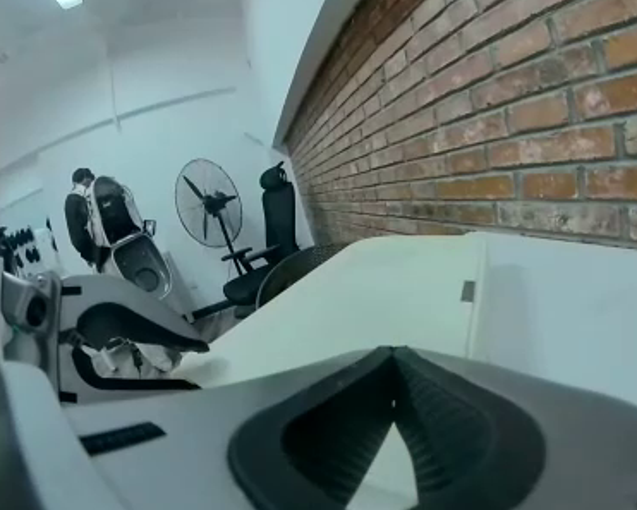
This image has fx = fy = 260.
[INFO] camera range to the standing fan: 88.3 in
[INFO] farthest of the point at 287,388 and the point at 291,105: the point at 291,105
